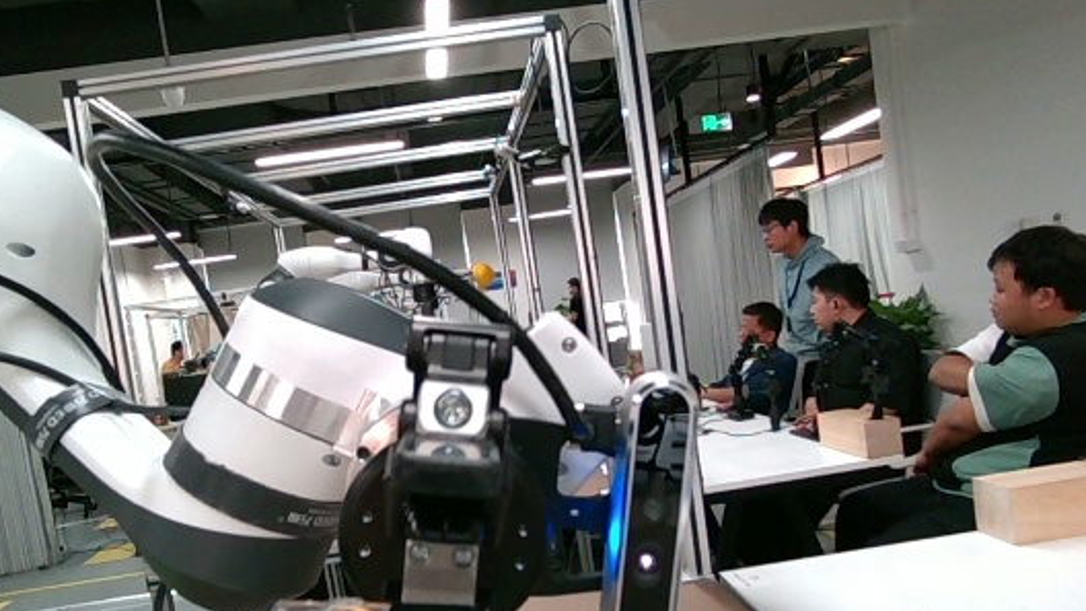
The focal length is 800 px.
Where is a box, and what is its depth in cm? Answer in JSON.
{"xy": [1084, 496], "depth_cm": 122.4}
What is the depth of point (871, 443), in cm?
198.6
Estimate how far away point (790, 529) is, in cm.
220.5
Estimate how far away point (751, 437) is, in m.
2.493
